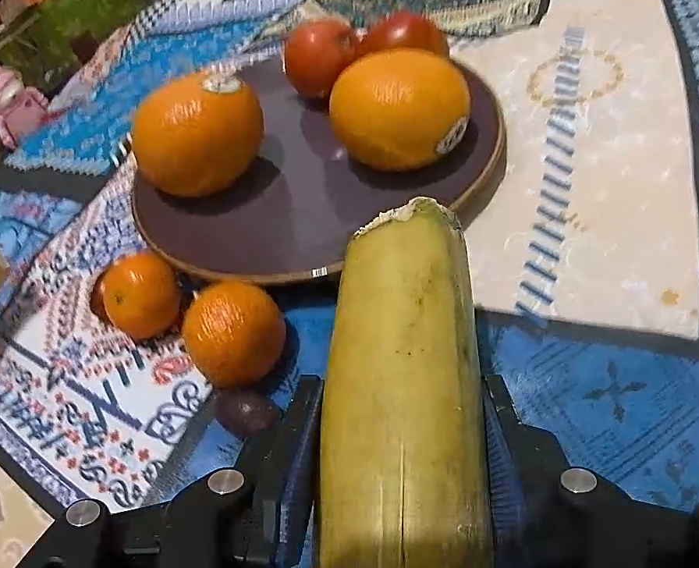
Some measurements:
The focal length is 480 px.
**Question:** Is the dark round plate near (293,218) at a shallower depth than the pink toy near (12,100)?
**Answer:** yes

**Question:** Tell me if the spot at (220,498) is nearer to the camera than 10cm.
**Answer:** yes

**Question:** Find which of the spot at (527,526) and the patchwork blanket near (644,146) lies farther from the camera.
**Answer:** The patchwork blanket near (644,146) sits farther back.

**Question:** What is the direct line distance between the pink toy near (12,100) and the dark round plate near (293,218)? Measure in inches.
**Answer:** Straight line: 38.1in.

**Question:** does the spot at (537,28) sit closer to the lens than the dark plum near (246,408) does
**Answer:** no

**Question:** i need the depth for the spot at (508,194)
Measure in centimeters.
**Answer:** About 19.9cm.

